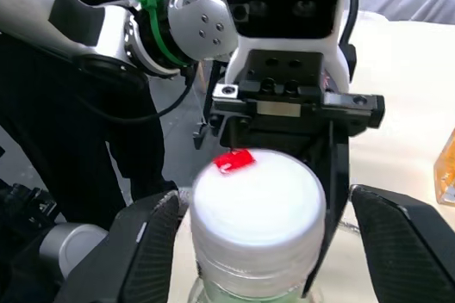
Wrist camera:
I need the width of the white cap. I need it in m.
0.033
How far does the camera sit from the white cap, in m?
0.083
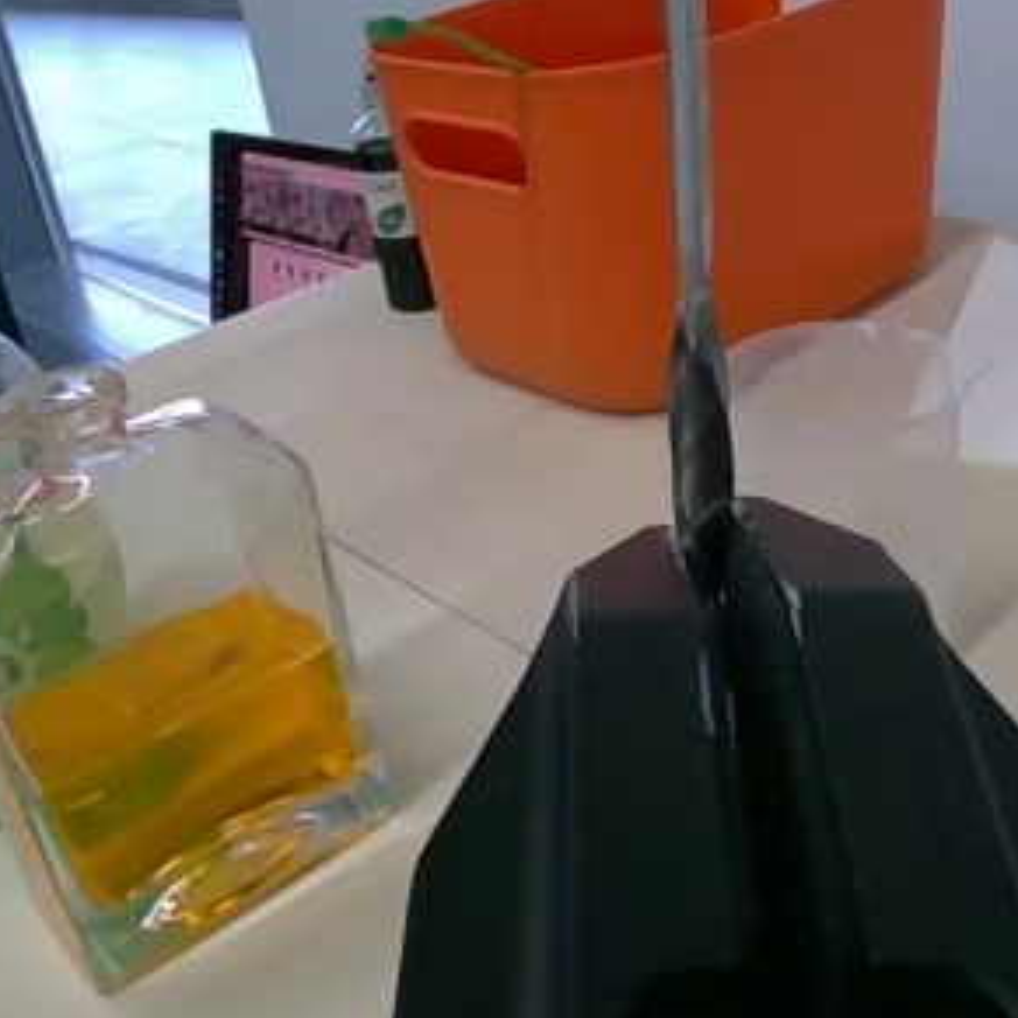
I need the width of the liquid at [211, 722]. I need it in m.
0.077
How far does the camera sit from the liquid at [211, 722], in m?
0.333
